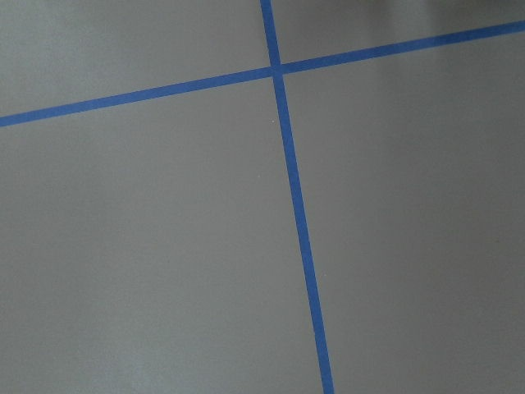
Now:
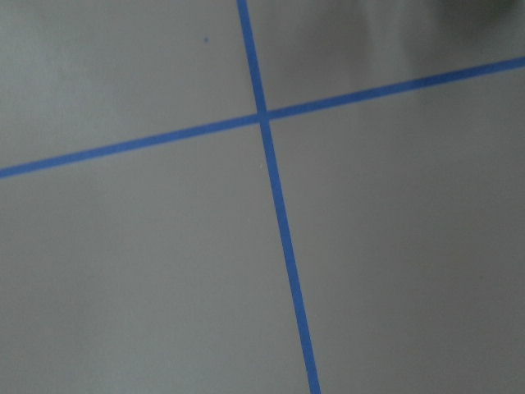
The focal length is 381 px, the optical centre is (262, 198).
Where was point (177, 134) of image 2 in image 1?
[186, 86]
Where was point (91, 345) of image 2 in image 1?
[90, 303]
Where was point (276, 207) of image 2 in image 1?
[288, 165]
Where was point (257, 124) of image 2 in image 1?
[270, 77]
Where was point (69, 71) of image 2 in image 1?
[73, 17]
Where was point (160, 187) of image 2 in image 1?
[166, 141]
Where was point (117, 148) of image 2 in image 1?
[122, 100]
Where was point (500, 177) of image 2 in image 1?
[522, 141]
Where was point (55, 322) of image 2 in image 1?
[53, 280]
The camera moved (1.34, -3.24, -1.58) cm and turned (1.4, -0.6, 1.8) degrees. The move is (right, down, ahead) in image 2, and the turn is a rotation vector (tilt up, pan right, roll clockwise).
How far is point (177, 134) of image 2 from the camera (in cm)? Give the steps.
Same point in image 1: (186, 86)
Lens distortion: small
Without the rotation = (186, 86) rotated by (-1.4, 0.6, -1.8) degrees = (187, 99)
Disparity in y = 99 - 134 = -35 px
Pixels from centre = 99 - 198 = -99 px
Depth = (focal length * move down - pixels from centre * move ahead) / disparity = (381 * (-3.24) - (-99) * (-1.58)) / (-35) = (-1234.44 - 156.42) / (-35) = -1390.86 / (-35) = 39.7 cm
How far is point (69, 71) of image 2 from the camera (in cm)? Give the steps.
Same point in image 1: (73, 17)
Lens distortion: small
Without the rotation = (73, 17) rotated by (-1.4, 0.6, -1.8) degrees = (75, 35)
Disparity in y = 35 - 71 = -36 px
Pixels from centre = 35 - 198 = -163 px
Depth = (focal length * move down - pixels from centre * move ahead) / disparity = (381 * (-3.24) - (-163) * (-1.58)) / (-36) = (-1234.44 - 257.54) / (-36) = -1491.98 / (-36) = 41.4 cm
